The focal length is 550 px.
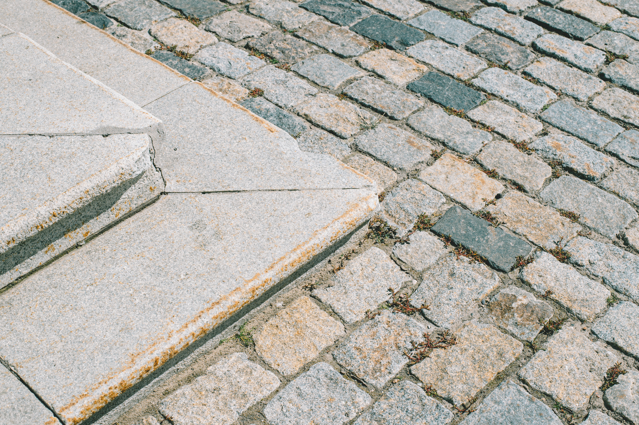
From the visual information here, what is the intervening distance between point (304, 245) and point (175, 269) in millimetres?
602

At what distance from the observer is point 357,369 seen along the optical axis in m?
2.38

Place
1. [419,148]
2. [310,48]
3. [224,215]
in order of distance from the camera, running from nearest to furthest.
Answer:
[224,215], [419,148], [310,48]

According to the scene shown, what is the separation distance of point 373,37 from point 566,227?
2219 mm

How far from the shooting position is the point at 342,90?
152 inches

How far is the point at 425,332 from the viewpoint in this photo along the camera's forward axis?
2.52 m

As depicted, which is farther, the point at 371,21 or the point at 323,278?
the point at 371,21

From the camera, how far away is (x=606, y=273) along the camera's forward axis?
2812mm

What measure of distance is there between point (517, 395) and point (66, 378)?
1808 mm

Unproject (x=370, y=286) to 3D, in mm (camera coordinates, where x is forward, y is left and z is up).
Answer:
(2705, -253, -368)

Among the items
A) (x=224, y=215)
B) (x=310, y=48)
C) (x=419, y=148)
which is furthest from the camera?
(x=310, y=48)

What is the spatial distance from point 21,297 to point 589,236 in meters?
2.83

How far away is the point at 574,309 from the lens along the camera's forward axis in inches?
104

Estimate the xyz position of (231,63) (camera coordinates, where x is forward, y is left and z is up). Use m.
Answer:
(4.05, 0.65, 1.10)

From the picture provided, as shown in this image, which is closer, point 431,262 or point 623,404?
point 623,404

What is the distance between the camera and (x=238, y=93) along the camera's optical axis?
379 cm

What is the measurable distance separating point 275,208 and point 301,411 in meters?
0.99

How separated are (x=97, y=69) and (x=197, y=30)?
1.03 m

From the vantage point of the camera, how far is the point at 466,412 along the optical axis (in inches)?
88.7

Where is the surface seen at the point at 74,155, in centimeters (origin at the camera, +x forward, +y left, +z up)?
(256, 114, 27)

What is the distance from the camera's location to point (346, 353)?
8.00 feet

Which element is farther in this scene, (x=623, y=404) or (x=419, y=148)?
(x=419, y=148)

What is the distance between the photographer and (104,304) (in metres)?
2.30
